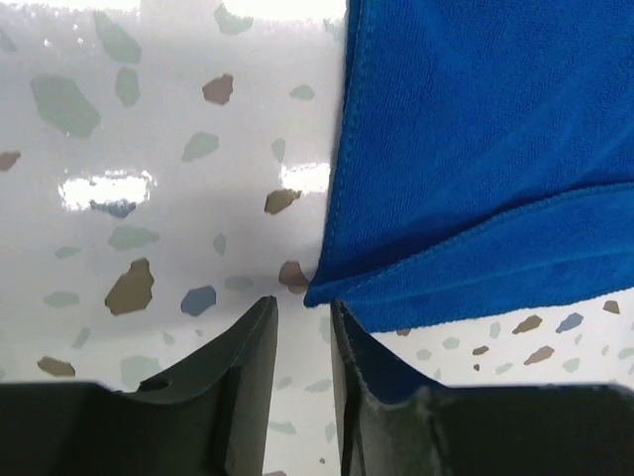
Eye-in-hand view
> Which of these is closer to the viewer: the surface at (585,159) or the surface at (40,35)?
surface at (40,35)
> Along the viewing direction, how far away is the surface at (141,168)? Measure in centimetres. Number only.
13.1
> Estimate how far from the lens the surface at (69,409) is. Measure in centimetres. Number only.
3.2
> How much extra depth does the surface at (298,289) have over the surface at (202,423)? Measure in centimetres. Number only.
11.3
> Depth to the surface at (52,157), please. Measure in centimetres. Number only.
12.3
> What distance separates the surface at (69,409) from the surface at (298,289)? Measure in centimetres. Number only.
13.6
